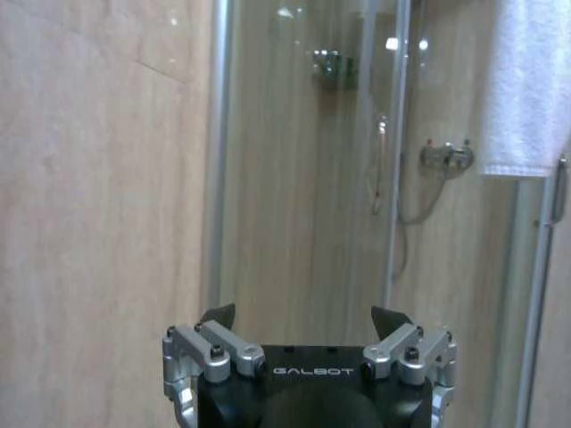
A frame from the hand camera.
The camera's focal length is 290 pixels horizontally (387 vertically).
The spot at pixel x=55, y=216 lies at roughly 431 mm from the camera.
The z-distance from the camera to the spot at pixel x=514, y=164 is 482 mm.
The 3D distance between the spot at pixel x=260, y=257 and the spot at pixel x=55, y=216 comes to 388 mm.
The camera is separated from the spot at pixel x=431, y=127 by 1248 mm.
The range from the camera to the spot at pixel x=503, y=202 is 1138 mm.
